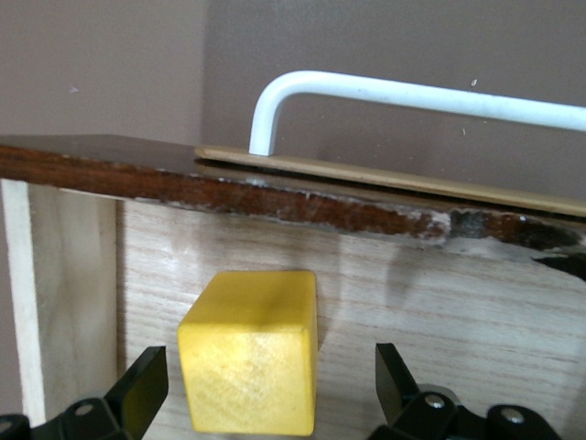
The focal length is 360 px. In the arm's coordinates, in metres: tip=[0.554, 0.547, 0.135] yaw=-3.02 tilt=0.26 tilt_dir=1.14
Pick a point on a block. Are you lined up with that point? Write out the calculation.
Block: pixel (250, 364)
Spot straight below the gripper: (271, 350)
Error right in the image ≈ -0.003 m
Error up in the image ≈ 0.015 m (as if seen from straight overhead; perspective puts the point's pixel below the landing spot)
Image right, in the arm's axes = (cos(yaw), sin(yaw)) = (cos(-3.02), sin(-3.02)) = (-0.993, -0.121)
Image up, in the arm's axes = (-sin(yaw), cos(yaw)) = (0.121, -0.993)
Move = error right × image right + error up × image up = -0.003 × (-0.993, -0.121) + 0.015 × (0.121, -0.993) = (0.005, -0.015) m
Goal = tip + move = (0.554, 0.547) + (0.005, -0.015) = (0.559, 0.532) m
Length of the move = √(0.005² + (-0.015)²) = 0.016 m
Lined up (within 0.02 m)? 0.016 < 0.02, so yes
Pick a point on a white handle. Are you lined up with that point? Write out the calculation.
White handle: pixel (403, 96)
Spot straight below the gripper: (271, 350)
Error right in the image ≈ 0.048 m
Error up in the image ≈ 0.110 m
Image right, in the arm's axes = (cos(yaw), sin(yaw)) = (cos(-3.02), sin(-3.02)) = (-0.993, -0.121)
Image up, in the arm's axes = (-sin(yaw), cos(yaw)) = (0.121, -0.993)
Move = error right × image right + error up × image up = 0.048 × (-0.993, -0.121) + 0.110 × (0.121, -0.993) = (-0.034, -0.115) m
Goal = tip + move = (0.554, 0.547) + (-0.034, -0.115) = (0.520, 0.432) m
Length of the move = √((-0.034)² + (-0.115)²) = 0.120 m
Lined up (within 0.02 m)? 0.120 ≥ 0.02, so no
